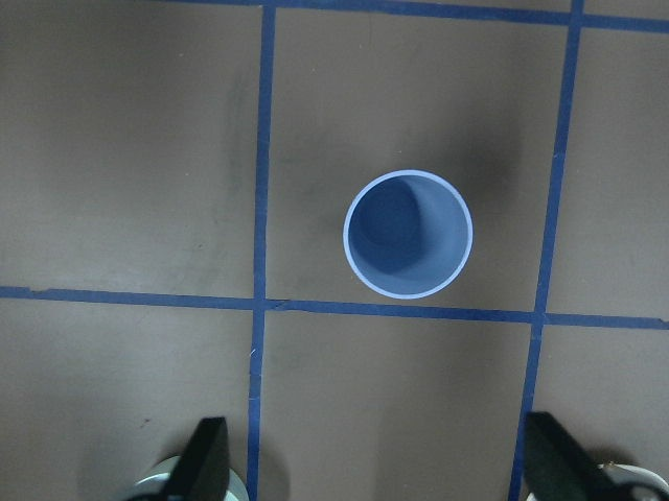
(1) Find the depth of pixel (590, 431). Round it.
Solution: 42 centimetres
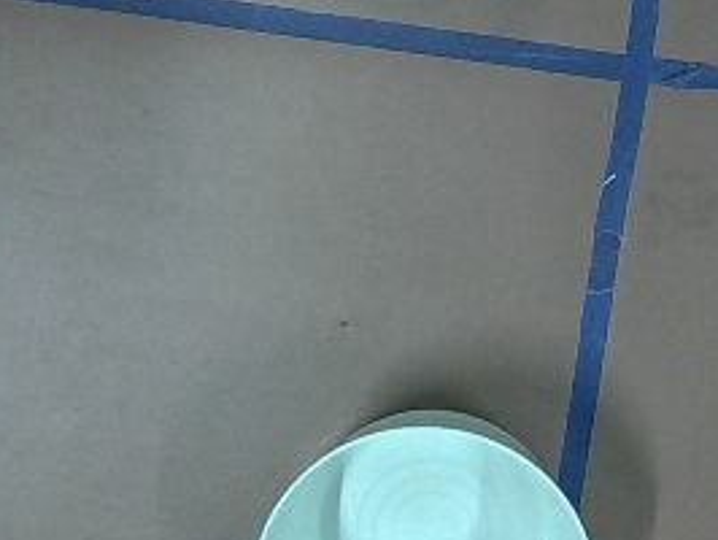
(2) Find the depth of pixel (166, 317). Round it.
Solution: 47 centimetres
